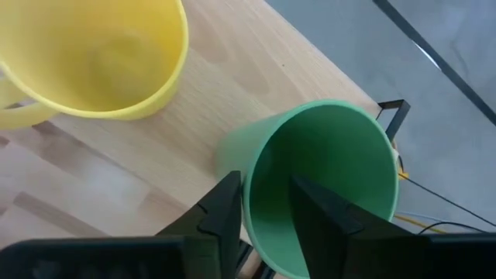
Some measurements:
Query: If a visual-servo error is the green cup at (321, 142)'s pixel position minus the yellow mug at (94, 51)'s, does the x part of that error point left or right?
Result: Right.
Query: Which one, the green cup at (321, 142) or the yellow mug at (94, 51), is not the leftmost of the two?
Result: The green cup.
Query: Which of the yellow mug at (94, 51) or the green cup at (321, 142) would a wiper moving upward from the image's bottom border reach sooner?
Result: The green cup.
